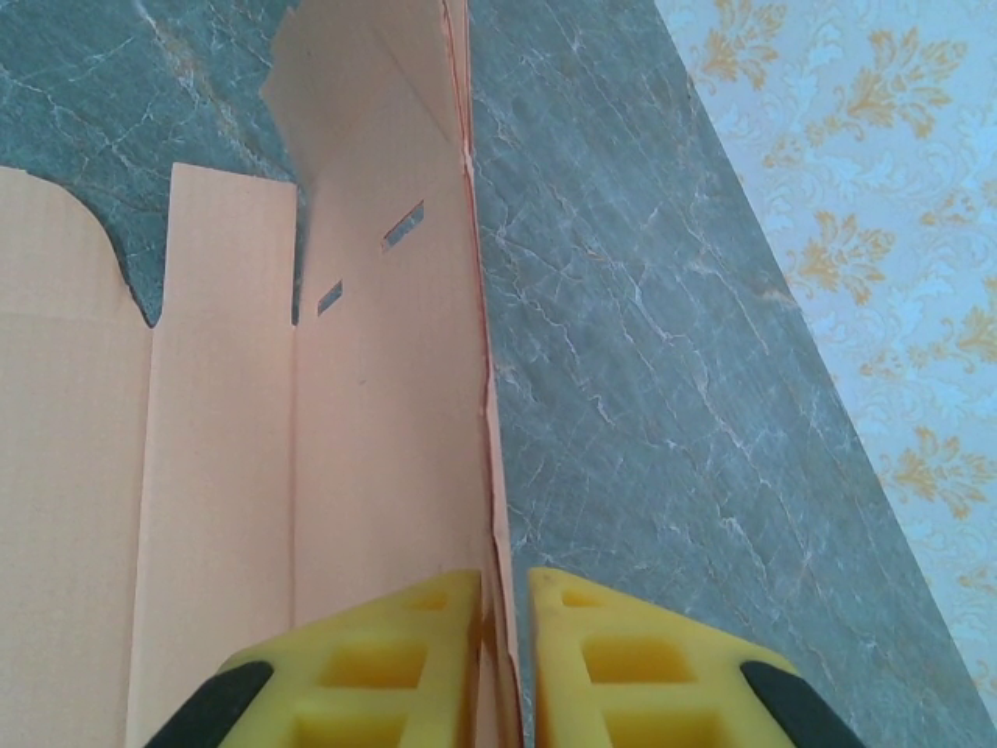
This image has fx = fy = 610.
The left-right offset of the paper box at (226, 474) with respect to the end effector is 0.079 m left.
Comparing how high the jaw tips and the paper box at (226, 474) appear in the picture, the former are lower.
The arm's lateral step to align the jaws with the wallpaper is 0.193 m right.
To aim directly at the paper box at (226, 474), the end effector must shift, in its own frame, down.
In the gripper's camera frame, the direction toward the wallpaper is up.
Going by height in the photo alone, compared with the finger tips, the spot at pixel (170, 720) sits lower.
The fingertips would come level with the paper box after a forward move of 0.072 m.
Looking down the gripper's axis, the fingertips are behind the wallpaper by 0.297 m.
